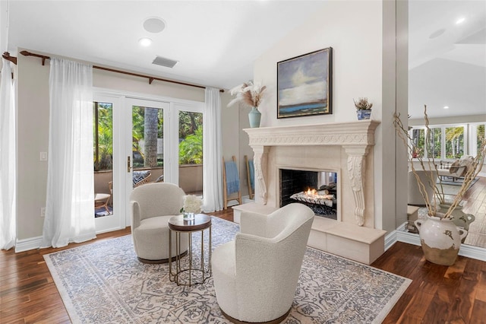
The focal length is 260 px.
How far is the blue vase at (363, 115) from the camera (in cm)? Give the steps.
Endpoints: (356, 112), (371, 112)
Actual span ≈ 17.8 cm
Apparent span = 371 − 356 = 15 px
Distance from the camera = focal length × actual span / apparent span = 260 × 17.8 / 15 = 308.5 cm
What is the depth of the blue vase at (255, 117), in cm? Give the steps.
Endpoints: (253, 106), (253, 128)
Actual span ≈ 34.8 cm
Apparent span = 128 − 106 = 22 px
Distance from the camera = focal length × actual span / apparent span = 260 × 34.8 / 22 = 411.3 cm
